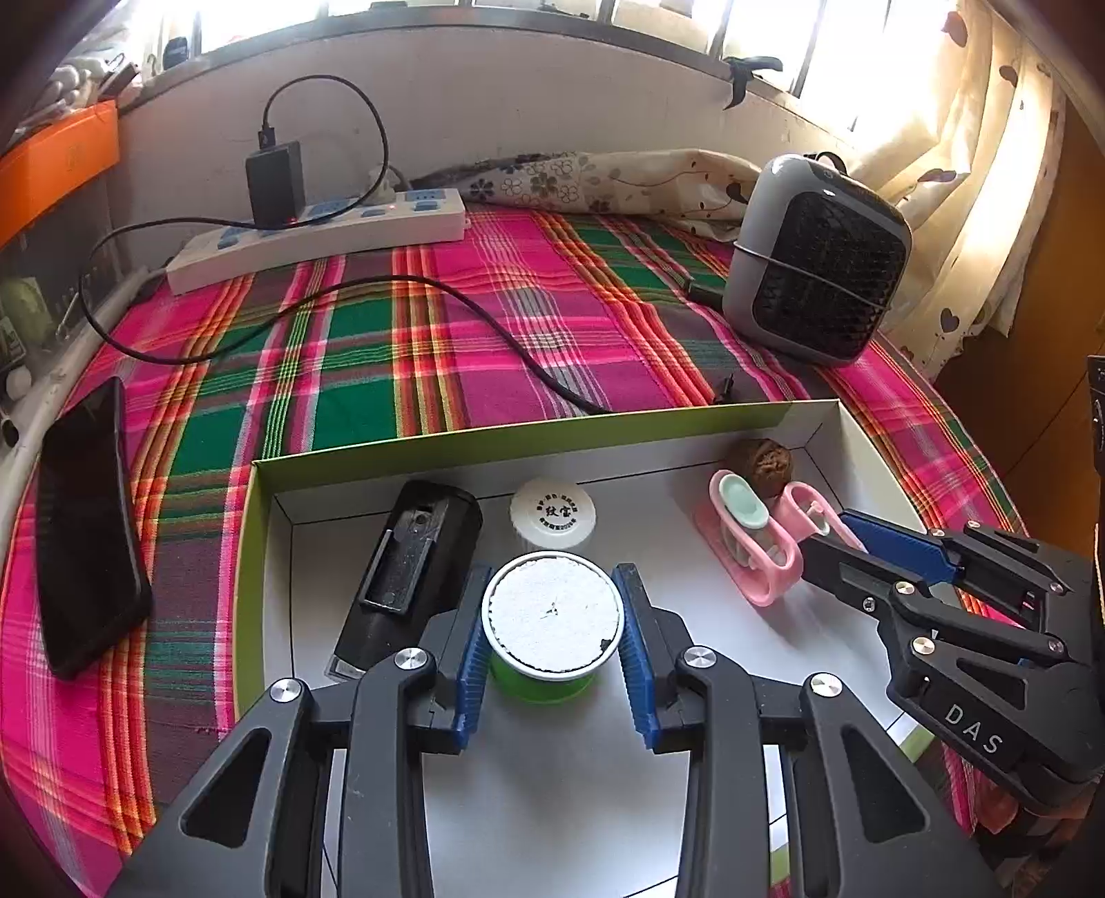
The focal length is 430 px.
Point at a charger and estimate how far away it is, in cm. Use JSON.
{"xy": [274, 186], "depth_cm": 21.5}
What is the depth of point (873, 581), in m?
0.11
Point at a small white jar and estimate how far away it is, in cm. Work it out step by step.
Pixel: (553, 514)
Endpoints: (509, 512), (595, 514)
Apparent size = sqrt((595 - 509)^2 + (514 - 512)^2) = 86 px
True size ≈ 2.7 cm
Depth = focal length * true size / apparent size = 430 * 2.7 / 86 = 13.5 cm
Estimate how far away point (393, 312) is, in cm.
21.7
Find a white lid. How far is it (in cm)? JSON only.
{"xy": [551, 615], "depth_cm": 9.6}
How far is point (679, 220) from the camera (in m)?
0.38
